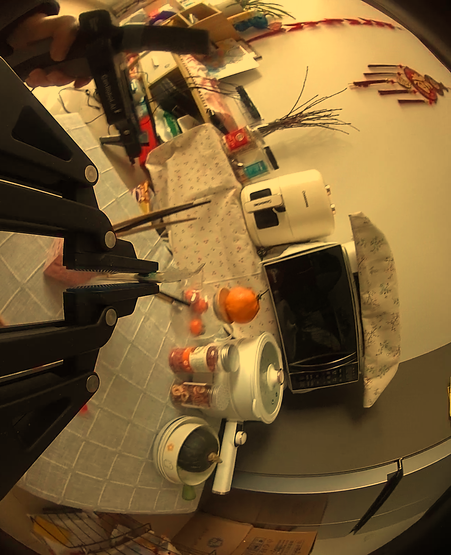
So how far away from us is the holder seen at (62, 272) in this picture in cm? about 25.8 cm
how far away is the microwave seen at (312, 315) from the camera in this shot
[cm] about 57.3 cm
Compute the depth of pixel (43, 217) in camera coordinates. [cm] about 4.7 cm
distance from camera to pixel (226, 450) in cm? about 37.9 cm
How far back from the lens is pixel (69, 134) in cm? about 31.8 cm
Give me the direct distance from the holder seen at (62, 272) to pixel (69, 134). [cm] about 33.0 cm
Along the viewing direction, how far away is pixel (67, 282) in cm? about 29.1 cm
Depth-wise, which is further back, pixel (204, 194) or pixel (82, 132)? pixel (204, 194)
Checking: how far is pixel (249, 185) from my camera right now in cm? about 72.3 cm
